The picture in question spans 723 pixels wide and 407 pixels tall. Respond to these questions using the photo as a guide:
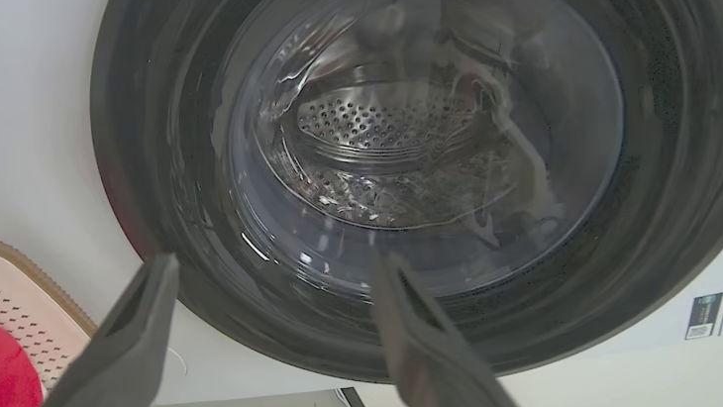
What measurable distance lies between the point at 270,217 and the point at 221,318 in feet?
0.375

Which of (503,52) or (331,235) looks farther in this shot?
(331,235)

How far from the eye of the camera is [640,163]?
1.233 ft

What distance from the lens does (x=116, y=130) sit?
363 mm

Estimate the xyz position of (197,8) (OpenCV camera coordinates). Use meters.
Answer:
(-0.111, -0.133, 0.321)

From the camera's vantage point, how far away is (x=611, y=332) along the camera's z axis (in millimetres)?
458

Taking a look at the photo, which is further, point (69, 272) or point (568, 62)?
point (69, 272)

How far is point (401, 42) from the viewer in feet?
1.231

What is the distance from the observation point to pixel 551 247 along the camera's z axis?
0.440m

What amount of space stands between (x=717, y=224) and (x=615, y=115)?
11.8 centimetres

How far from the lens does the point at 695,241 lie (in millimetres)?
399

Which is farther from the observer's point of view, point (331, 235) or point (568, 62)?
point (331, 235)

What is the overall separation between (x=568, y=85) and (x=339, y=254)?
0.842ft

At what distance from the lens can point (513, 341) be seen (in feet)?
1.576

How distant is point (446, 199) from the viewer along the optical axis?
47.3 cm

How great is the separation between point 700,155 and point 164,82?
0.378 meters

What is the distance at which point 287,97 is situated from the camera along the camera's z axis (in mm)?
408

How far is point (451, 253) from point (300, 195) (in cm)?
15.9

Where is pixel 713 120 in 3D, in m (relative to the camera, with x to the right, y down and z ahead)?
(0.224, -0.053, 0.347)

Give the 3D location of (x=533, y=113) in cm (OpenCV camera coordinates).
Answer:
(12.8, -6.8, 39.5)

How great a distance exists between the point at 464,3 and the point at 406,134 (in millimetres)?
127
